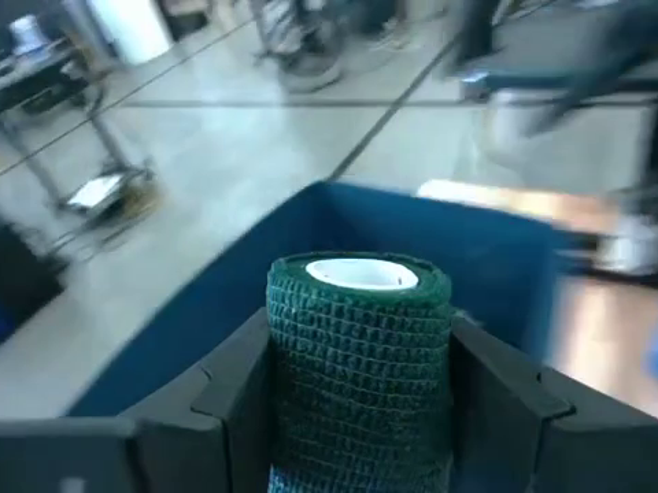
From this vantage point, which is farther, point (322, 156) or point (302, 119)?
point (302, 119)

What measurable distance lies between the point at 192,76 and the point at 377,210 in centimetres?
506.7

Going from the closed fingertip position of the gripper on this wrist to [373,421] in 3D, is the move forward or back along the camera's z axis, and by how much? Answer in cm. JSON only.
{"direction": "back", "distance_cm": 2.9}

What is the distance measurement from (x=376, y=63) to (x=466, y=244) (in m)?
3.852

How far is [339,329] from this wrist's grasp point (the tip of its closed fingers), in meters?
0.031

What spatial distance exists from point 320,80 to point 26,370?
304.2 centimetres

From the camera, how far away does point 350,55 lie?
4.151 metres

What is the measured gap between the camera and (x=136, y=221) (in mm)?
2805

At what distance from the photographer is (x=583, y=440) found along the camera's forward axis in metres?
0.054

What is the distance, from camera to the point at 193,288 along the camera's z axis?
1.406 ft

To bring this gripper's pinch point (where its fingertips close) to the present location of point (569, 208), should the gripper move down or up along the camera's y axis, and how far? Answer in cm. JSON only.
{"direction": "up", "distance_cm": 8.5}

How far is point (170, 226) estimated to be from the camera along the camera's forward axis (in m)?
2.653

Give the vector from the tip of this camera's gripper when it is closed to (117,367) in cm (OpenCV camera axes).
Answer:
(-18.7, 8.3, 25.9)

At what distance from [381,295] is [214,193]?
2.858m

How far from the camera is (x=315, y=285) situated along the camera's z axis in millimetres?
84

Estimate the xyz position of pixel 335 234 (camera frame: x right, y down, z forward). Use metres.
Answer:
(0.007, -0.014, 0.535)

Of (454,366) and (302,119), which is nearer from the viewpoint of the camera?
(454,366)

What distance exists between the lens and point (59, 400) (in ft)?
5.899

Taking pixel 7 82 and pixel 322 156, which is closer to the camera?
pixel 7 82

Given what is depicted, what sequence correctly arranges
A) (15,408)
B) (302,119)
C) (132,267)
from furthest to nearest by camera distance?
(302,119) > (132,267) > (15,408)

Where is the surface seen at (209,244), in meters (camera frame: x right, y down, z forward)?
(-0.657, -0.011, 2.404)

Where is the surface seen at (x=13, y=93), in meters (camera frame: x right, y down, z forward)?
(-1.644, -0.795, 2.238)

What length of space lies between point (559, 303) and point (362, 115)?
303.4 cm

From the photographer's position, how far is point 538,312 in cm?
39.4

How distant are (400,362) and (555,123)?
0.261m

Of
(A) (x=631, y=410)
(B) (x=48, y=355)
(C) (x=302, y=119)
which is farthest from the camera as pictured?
(C) (x=302, y=119)

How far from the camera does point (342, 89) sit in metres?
3.649
